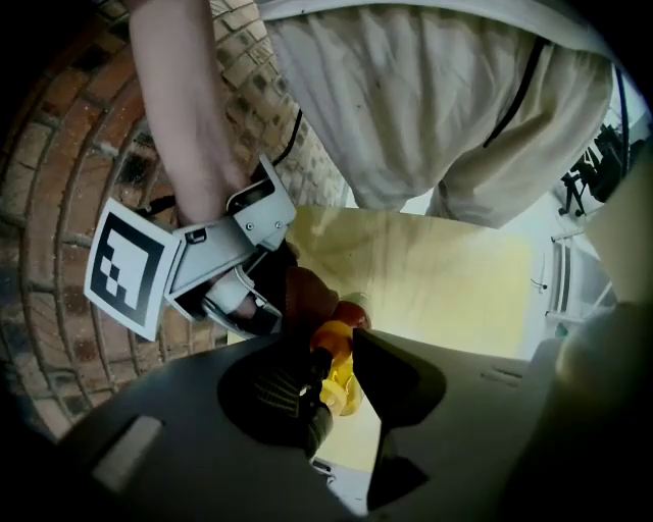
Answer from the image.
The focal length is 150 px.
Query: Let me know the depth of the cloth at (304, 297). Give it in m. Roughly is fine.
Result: 0.13 m
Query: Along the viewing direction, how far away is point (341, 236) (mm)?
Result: 271 mm
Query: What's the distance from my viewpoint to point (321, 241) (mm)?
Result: 282 mm
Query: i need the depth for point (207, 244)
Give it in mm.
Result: 87 mm
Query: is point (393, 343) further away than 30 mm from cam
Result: yep
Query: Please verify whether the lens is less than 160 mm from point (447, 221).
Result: nope
